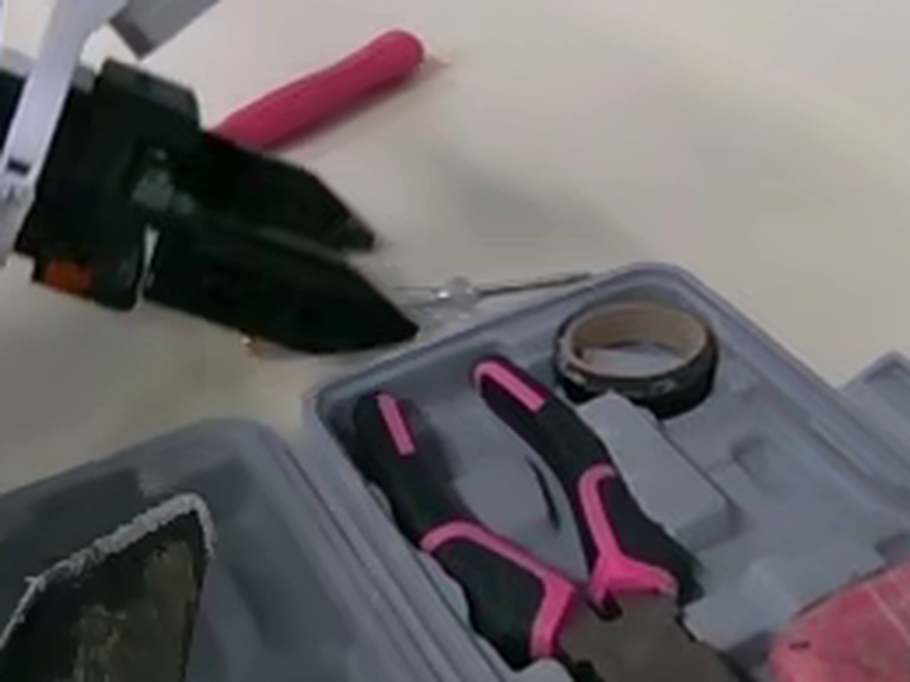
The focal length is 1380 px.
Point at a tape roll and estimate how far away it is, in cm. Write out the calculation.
Pixel: (649, 351)
Endpoints: (556, 338), (714, 370)
Apparent size = √((714 − 556)² + (370 − 338)²) = 161 px
Real size ≈ 4.3 cm
Depth = focal length × real size / apparent size = 1380 × 4.3 / 161 = 36.9 cm
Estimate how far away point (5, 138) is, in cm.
35.8
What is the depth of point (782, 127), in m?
0.487
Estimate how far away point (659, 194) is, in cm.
45.6
